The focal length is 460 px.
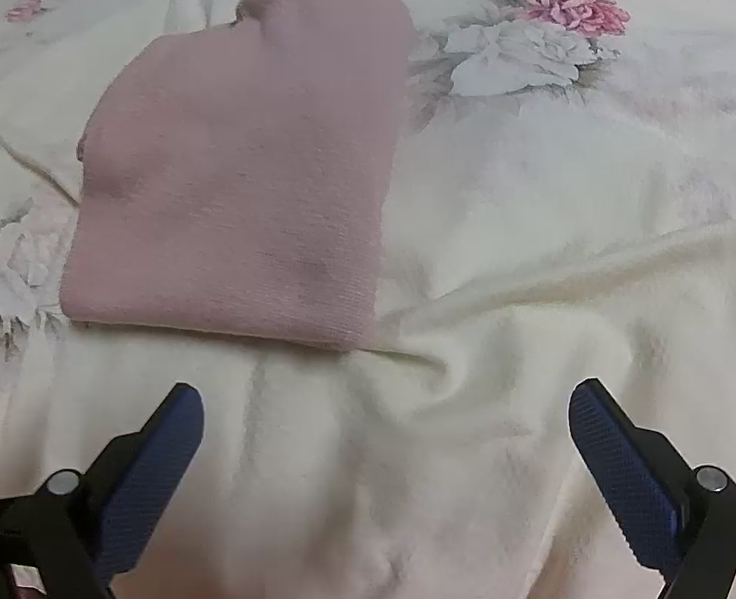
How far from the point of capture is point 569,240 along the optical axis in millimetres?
266

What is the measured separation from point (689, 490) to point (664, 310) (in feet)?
0.731

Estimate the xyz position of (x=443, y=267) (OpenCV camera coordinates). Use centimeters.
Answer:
(4.4, -1.9, 26.5)

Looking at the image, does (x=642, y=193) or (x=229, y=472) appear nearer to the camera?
(x=229, y=472)

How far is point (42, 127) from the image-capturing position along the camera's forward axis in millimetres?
363

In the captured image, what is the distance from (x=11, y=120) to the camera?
1.228 feet

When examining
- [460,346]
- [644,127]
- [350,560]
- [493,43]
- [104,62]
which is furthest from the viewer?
[104,62]

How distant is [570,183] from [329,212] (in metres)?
0.165

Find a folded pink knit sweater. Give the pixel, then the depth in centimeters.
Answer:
[252,164], 25.0 centimeters

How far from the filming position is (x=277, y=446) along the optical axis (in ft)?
0.790

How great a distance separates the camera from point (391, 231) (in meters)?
0.275

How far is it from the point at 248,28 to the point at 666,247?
336 mm

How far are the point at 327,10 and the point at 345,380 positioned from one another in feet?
0.791

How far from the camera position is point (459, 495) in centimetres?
21.8

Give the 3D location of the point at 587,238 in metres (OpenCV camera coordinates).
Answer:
(0.140, -0.037, 0.265)

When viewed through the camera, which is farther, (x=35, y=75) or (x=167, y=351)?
(x=35, y=75)

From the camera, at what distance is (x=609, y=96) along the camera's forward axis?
12.21 inches

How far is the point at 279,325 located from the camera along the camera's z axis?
24.1cm
